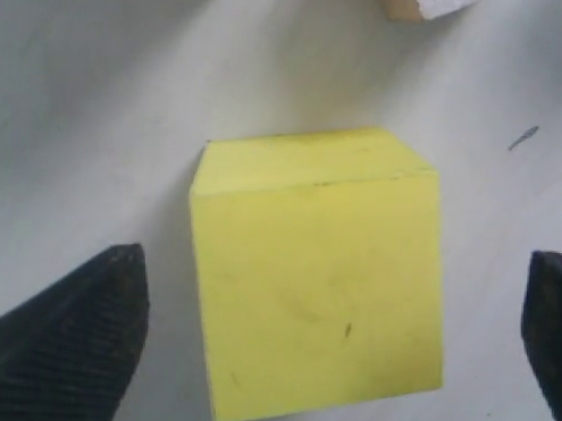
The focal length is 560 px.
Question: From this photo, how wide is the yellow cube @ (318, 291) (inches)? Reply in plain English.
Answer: The true width of the yellow cube @ (318, 291) is 2.3 in.

